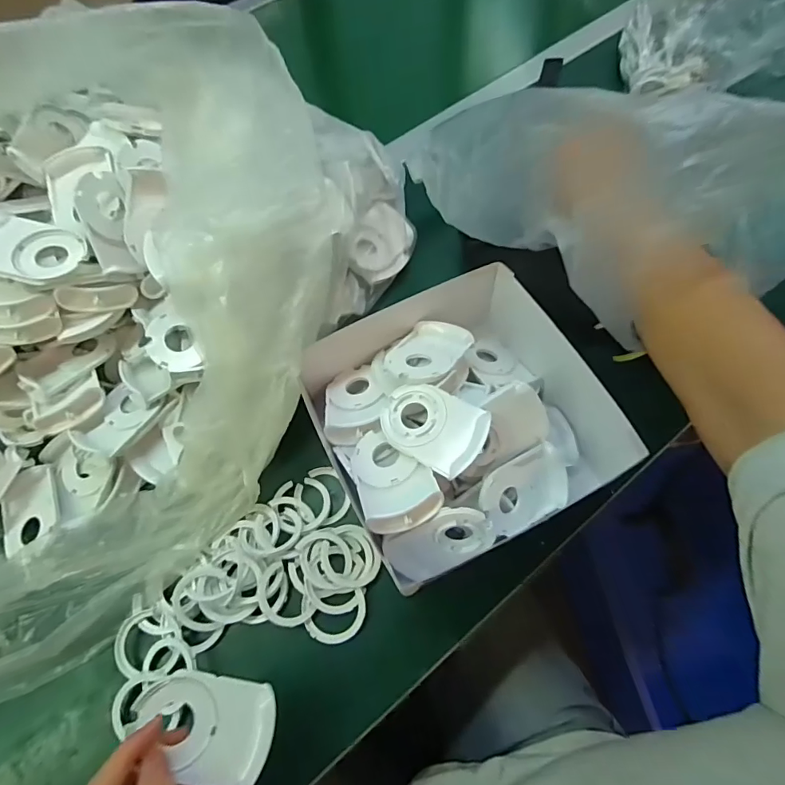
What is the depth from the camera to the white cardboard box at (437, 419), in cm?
39.8
